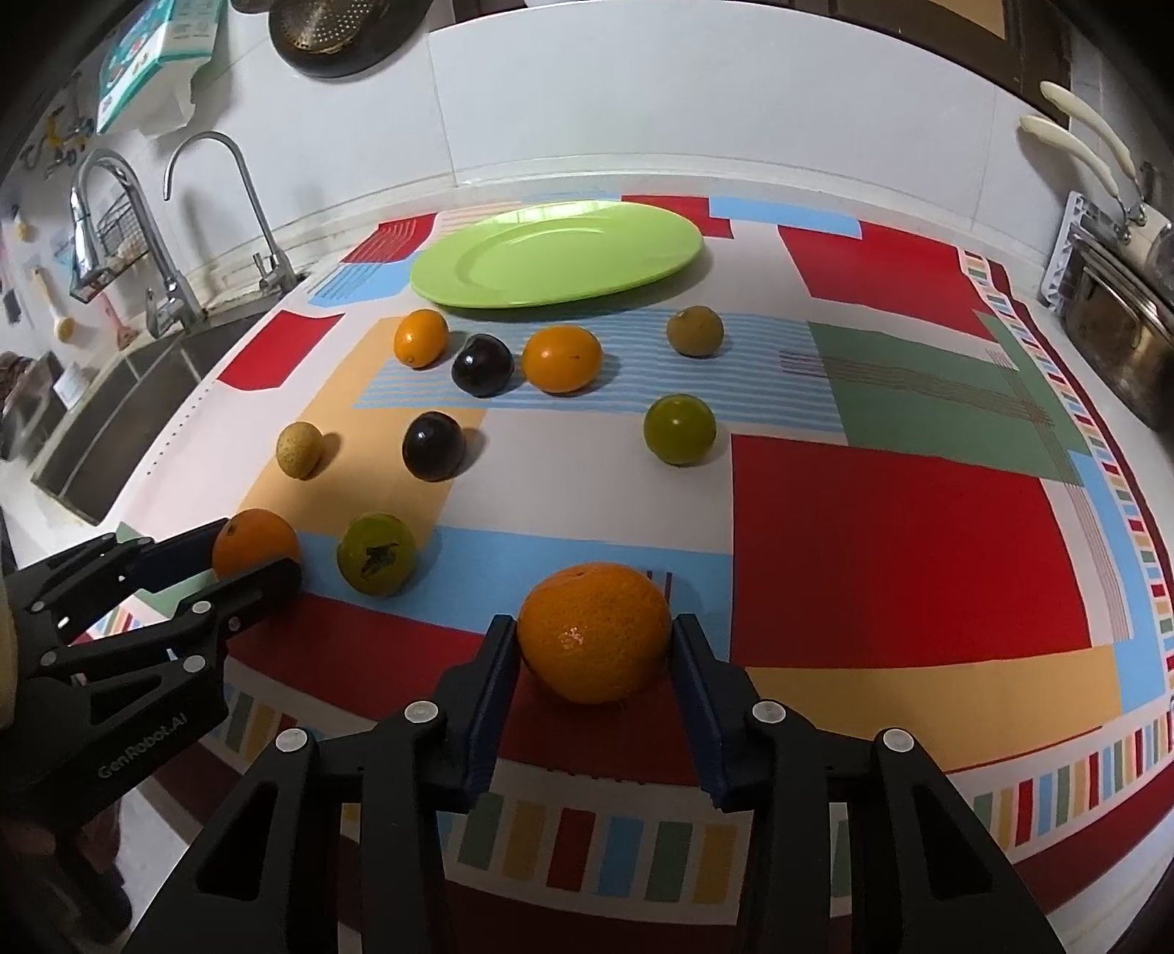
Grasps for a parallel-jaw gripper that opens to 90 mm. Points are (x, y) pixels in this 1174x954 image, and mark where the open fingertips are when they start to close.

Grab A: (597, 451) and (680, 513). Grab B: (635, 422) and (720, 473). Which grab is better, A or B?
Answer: B

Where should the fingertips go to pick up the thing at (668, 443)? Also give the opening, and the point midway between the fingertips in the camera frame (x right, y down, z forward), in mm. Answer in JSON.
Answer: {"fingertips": [[635, 415], [726, 479]], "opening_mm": 49, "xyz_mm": [33, -24, 175]}

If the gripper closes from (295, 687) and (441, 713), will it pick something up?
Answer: No

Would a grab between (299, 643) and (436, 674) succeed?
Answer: No

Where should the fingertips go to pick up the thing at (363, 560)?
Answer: [[339, 614], [437, 521]]

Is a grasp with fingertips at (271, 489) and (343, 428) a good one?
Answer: Yes

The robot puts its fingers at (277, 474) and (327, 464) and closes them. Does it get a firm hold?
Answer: Yes

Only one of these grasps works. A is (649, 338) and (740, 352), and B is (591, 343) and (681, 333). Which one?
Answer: A

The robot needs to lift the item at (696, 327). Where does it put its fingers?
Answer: [[649, 347], [739, 343]]

